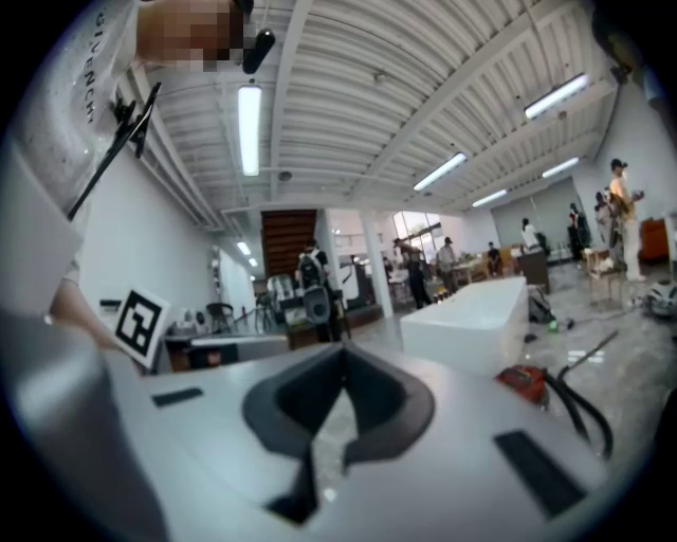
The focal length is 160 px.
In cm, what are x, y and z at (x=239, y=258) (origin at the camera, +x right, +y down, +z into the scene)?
(-301.9, -22.5, 413.6)

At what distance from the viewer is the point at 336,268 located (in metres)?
3.470

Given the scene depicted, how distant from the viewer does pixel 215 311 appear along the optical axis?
255.9 cm

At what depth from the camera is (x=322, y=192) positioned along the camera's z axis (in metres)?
3.195

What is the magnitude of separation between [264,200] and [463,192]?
17.690 feet

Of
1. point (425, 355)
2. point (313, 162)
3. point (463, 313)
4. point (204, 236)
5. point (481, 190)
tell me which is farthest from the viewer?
point (481, 190)

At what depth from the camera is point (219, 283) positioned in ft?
11.436

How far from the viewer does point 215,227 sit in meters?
2.817

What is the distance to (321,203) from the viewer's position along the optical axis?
10.437 ft

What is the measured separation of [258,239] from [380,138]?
155.60 inches

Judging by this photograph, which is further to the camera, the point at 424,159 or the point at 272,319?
the point at 272,319

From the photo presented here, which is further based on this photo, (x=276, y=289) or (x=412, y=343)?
(x=276, y=289)

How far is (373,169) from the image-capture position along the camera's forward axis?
2577 millimetres

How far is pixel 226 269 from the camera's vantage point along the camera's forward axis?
3.943 meters

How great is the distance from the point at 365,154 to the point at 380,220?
2.561 metres

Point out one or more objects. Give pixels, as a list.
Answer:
- vacuum cleaner (527, 381)

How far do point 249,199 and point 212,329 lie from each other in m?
2.762

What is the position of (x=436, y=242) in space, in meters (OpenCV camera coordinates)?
(3.256, -0.828, 5.078)
